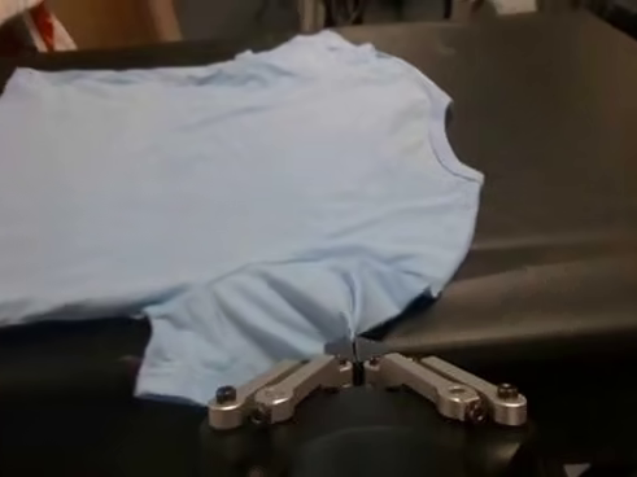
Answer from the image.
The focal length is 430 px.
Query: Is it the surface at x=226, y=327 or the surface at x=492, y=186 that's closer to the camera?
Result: the surface at x=226, y=327
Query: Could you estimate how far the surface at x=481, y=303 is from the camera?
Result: 272 millimeters
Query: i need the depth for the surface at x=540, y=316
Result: 261 millimeters
